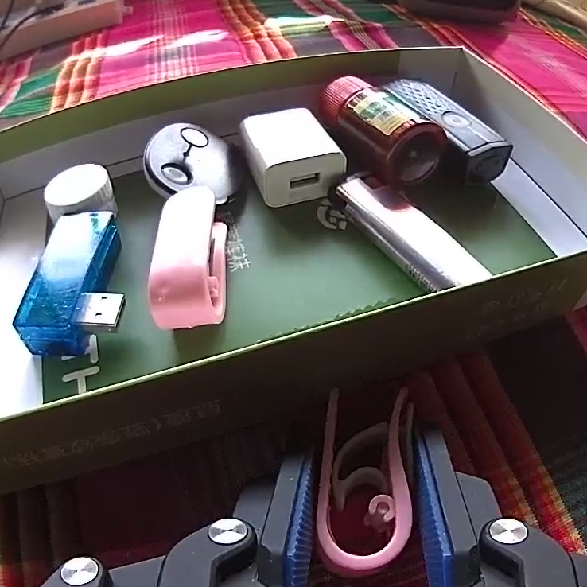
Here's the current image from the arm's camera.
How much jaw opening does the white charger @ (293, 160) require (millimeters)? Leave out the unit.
33
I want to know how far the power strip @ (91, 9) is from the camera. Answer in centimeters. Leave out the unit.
30.5
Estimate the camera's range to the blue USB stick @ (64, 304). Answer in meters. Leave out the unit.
0.127
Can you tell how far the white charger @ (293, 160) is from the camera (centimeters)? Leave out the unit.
16.9
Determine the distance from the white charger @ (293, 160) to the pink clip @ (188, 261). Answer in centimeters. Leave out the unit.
6.1
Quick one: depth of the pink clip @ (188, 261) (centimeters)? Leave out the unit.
12.9
